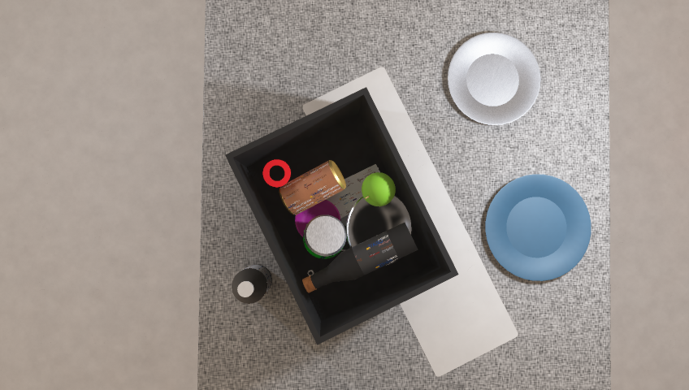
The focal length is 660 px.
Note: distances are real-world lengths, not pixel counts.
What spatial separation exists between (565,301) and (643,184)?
3.818 ft

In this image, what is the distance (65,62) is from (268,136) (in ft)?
4.851

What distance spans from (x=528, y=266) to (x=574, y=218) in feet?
0.490

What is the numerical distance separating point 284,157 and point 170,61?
1133 millimetres

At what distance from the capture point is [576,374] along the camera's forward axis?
1469 mm

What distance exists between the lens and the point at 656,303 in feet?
7.909

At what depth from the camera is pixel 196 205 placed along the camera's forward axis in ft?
7.805

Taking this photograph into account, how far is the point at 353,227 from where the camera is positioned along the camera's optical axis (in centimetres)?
135.9

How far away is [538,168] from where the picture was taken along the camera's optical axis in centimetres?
148.6

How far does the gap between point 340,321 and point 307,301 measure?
87mm

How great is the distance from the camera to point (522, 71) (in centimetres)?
148.6

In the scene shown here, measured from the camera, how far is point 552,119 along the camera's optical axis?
1.491 meters

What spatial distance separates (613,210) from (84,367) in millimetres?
2006

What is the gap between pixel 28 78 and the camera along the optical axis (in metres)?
2.381

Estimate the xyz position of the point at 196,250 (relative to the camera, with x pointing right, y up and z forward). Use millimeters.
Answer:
(-536, -201, 2372)

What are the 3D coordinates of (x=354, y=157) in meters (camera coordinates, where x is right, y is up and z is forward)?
(0.023, 0.085, 1.472)

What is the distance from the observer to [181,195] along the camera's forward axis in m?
2.379

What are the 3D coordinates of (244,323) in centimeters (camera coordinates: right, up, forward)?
(-22.0, -28.5, 145.3)

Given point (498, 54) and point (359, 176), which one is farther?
point (498, 54)
